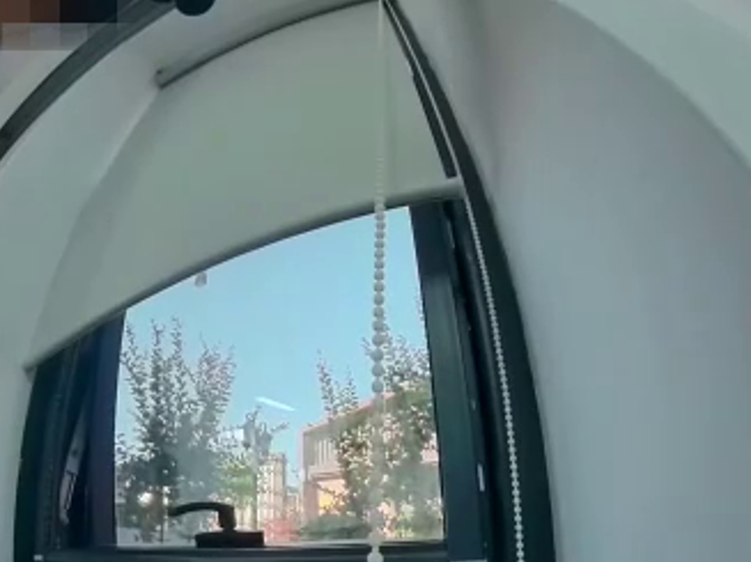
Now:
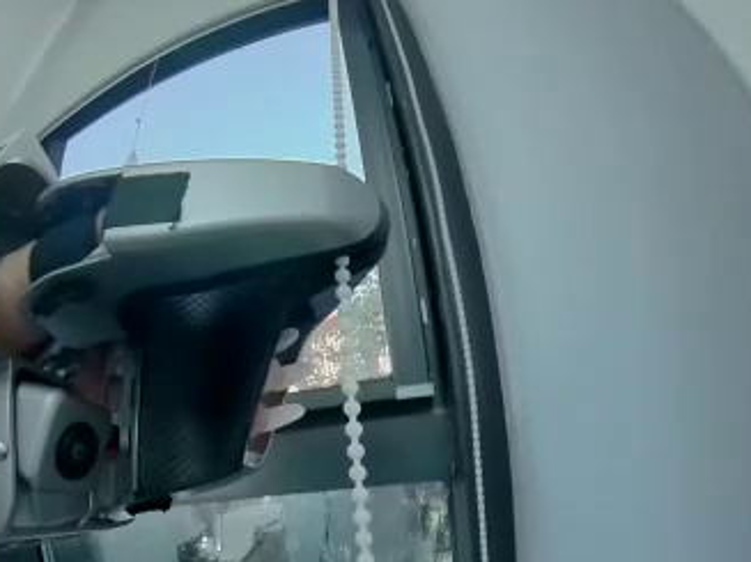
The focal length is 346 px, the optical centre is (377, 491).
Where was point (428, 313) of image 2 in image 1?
[484, 479]
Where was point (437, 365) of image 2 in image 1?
[491, 534]
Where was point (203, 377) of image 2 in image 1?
moved
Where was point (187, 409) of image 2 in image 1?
moved
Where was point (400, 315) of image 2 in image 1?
[457, 484]
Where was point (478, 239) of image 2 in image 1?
[540, 416]
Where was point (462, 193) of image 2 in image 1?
[525, 364]
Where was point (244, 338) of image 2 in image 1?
moved
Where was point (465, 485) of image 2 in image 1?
out of view
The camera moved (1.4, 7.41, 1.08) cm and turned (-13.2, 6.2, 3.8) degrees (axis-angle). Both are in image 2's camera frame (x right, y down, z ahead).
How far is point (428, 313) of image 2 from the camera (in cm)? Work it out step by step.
Match in image 1: (484, 479)
Lens distortion: too large to triangulate
Estimated depth ≈ 27.7 cm
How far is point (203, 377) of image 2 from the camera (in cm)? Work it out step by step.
Match in image 1: it moved, so can't triangulate
Estimated depth ≈ 10.9 cm
